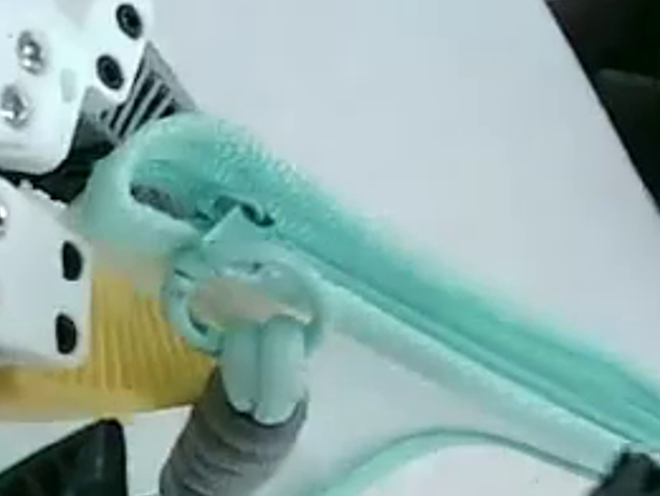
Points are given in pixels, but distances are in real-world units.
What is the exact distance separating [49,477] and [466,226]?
0.37 m

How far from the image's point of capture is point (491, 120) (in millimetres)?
516

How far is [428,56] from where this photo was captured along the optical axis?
51.6cm

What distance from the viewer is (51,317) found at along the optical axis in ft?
0.49

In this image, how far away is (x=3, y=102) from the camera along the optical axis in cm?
14.1

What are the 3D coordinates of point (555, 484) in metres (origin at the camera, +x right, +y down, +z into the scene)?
(0.083, 0.088, 0.435)

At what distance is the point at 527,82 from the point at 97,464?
44.5 centimetres

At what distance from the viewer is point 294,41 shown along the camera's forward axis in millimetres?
477

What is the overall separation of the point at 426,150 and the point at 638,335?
0.12 meters

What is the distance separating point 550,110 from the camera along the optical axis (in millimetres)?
540

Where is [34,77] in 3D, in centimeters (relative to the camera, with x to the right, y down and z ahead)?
(-3.8, -2.2, 14.5)

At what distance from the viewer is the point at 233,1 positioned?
0.47 meters

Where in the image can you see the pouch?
(451, 320)

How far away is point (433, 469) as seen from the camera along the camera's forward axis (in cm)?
41.0

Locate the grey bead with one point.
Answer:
(236,454)
